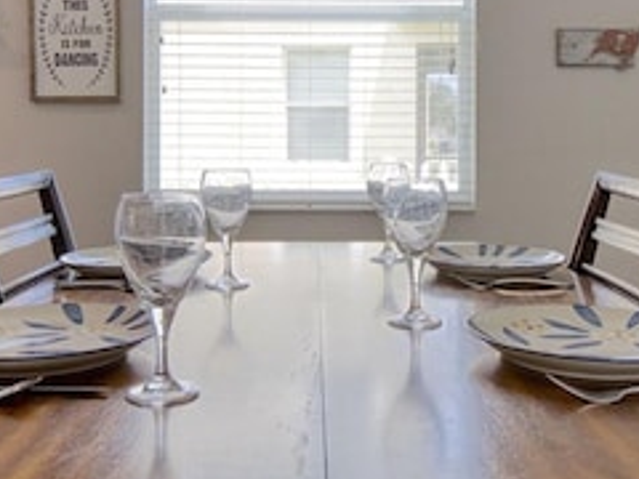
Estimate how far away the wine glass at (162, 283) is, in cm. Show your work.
Opposite edges: (160, 190), (160, 408)
Actual span ≈ 23.4 cm
Apparent span = 408 - 190 = 218 px
Focal length ≈ 890 px
Distance = focal length × actual span / apparent span = 890 × 23.4 / 218 = 95.5 cm
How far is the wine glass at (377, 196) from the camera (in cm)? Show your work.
Opposite edges: (391, 160), (380, 265)
Actual span ≈ 23.1 cm
Apparent span = √((391 - 380)² + (265 - 160)²) = 106 px
Distance = focal length × actual span / apparent span = 890 × 23.1 / 106 = 194.0 cm
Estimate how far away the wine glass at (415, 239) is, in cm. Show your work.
Opposite edges: (418, 180), (418, 331)
Actual span ≈ 22.3 cm
Apparent span = 331 - 180 = 151 px
Distance = focal length × actual span / apparent span = 890 × 22.3 / 151 = 131.4 cm
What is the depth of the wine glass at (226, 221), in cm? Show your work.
Opposite edges: (225, 168), (225, 293)
Actual span ≈ 23.6 cm
Apparent span = 293 - 168 = 125 px
Distance = focal length × actual span / apparent span = 890 × 23.6 / 125 = 168.0 cm
